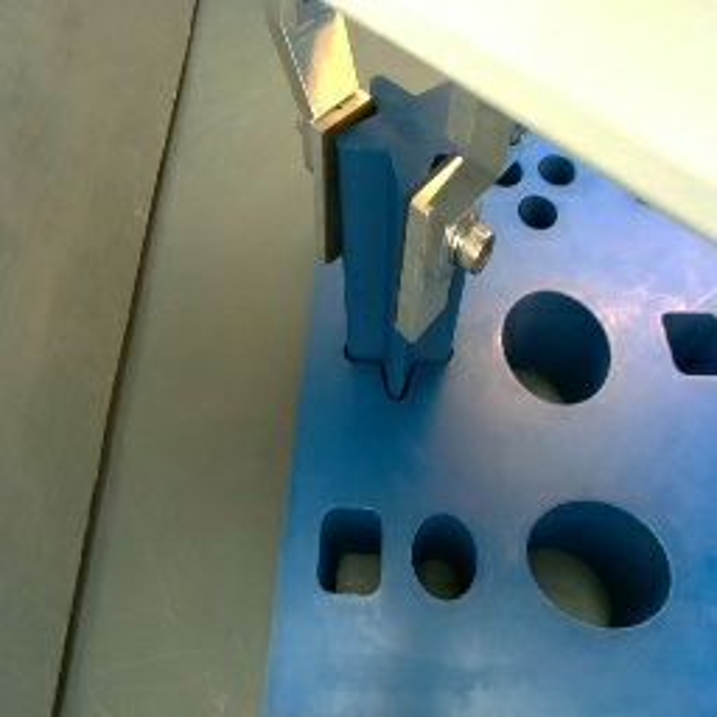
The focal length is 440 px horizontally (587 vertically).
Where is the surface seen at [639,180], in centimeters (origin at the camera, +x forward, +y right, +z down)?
(6.8, 4.5, -2.1)

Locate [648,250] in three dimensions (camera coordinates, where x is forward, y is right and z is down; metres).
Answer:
(0.201, 0.138, -0.039)

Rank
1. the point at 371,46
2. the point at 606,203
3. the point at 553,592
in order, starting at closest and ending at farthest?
the point at 553,592 < the point at 606,203 < the point at 371,46

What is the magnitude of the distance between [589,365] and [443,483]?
9.0 centimetres

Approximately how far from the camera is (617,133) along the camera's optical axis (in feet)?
0.218

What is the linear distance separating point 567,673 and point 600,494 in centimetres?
4.9

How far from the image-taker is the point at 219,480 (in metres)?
0.230

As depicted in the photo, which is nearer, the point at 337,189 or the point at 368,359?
the point at 337,189

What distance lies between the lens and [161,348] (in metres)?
0.268

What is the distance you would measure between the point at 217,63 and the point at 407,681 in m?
0.399

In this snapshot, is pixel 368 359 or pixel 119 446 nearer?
pixel 368 359

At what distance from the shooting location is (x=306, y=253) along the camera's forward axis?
28.8 centimetres

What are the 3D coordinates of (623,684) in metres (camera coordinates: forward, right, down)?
(0.133, 0.084, 0.075)

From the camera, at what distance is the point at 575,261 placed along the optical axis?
0.662 ft

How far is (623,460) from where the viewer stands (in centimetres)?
16.3

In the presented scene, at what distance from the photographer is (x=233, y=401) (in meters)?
0.248

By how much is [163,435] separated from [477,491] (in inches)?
6.75

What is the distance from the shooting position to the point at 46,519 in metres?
0.206

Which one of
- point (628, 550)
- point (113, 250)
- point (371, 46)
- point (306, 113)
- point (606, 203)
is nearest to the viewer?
point (306, 113)

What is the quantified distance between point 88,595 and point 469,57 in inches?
9.31

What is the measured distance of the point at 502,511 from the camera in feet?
0.518

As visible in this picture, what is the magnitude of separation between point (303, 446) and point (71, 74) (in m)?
0.275

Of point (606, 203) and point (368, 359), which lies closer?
point (368, 359)
